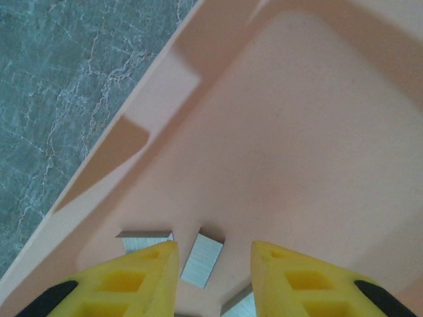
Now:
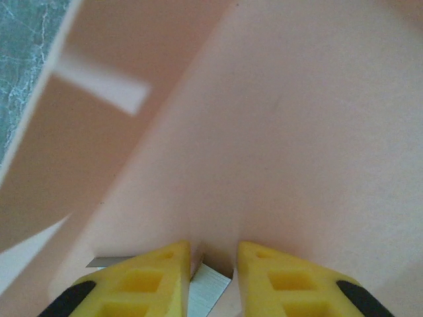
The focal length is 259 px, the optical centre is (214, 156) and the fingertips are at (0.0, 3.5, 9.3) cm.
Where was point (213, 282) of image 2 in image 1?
[211, 249]
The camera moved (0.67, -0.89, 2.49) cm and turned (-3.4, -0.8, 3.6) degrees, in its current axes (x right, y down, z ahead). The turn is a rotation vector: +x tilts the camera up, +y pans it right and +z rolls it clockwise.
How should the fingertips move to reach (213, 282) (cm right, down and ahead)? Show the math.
In image 1: (211, 249)
Lens distortion: small
Corrected for the turn = (211, 249) rotated by (3.4, 0.8, -3.6) degrees = (220, 232)
Disparity in y = 232 - 282 = -50 px
Pixels from centre = 232 - 156 = 76 px
Depth = (focal length * move down - pixels from centre * move ahead) / disparity = (259 * (-0.89) - 76 * 2.49) / (-50) = (-230.51 - 189.24) / (-50) = -419.75 / (-50) = 8.4 cm
Right of the camera = (x - centre x) * depth / focal length = (213 - 214) * 8.4 / 259 = 0.0 cm
Down from the camera = (y - centre y) * depth / focal length = (282 - 156) * 8.4 / 259 = 4.1 cm
From the fingertips = (right, down, depth) - fingertips = (0.0, 4.1, 8.4) - (0.0, 3.5, 9.3) = (0.0, 0.6, -0.9) cm
Between the fingers? yes
